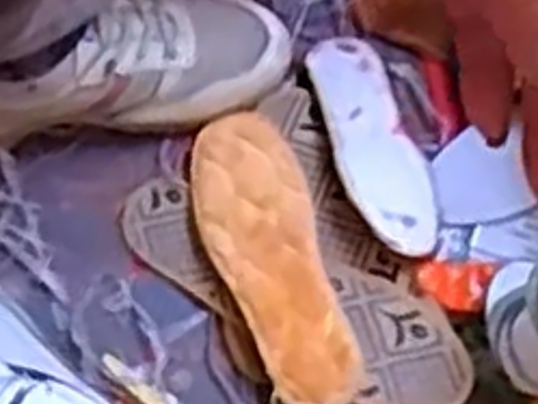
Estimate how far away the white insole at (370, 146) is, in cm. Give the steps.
Endpoints: (323, 39), (422, 258)
Physical size ≈ 14.3 cm
Size in pixels = sqrt((422 - 323)^2 + (258 - 39)^2) = 240 px
Focal length ≈ 1330 px
Depth = focal length * physical size / size in pixels = 1330 * 14.3 / 240 = 79.2 cm
